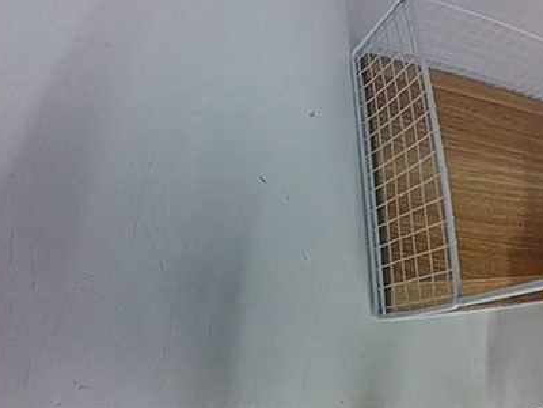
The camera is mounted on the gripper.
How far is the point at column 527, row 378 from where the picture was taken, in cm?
About 30.5 cm
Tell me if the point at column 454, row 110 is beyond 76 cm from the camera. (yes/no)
No
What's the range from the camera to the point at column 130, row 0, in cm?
About 29.7 cm
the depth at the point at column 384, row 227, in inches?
About 11.6 in
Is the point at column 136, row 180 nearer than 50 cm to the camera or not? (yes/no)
Yes
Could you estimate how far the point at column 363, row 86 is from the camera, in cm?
About 32.6 cm
